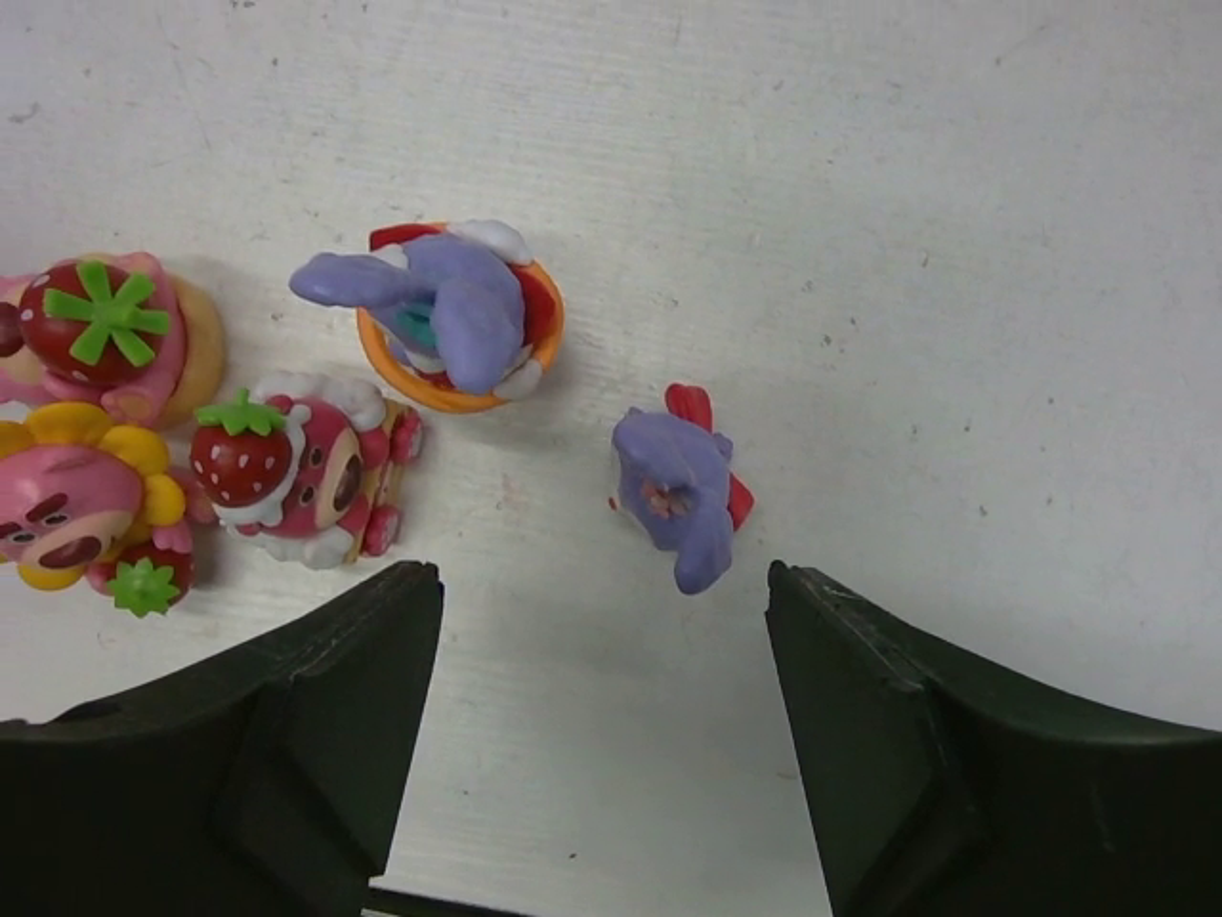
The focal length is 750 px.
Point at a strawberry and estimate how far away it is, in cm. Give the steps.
Location: (239, 444)
Edges: (222, 405), (262, 496)
Apparent size = √((262 - 222)² + (496 - 405)²) = 99 px
True size ≈ 2.1 cm
Depth = focal length · true size / apparent size = 750 · 2.1 / 99 = 15.9 cm
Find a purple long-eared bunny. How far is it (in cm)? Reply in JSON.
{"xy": [443, 291], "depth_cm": 13.3}
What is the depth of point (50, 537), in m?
0.18
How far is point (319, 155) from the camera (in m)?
0.23
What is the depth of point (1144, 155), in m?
0.23
